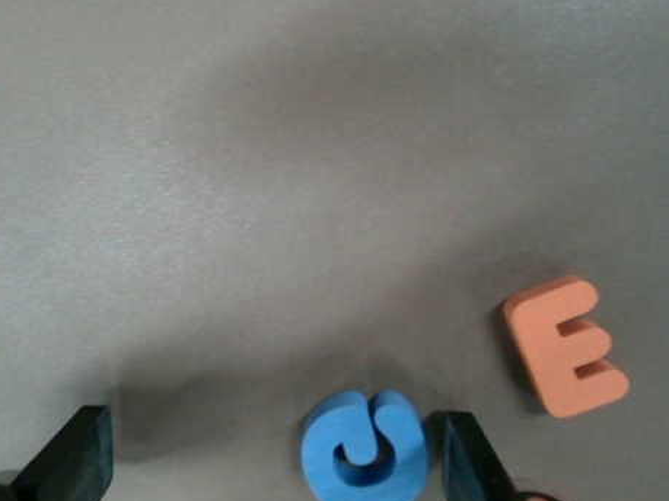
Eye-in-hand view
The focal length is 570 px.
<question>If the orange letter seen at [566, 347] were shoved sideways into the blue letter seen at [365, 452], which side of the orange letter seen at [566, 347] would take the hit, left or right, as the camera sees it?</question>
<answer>Left</answer>
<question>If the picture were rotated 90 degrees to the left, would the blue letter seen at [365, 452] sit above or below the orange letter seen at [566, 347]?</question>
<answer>Below</answer>
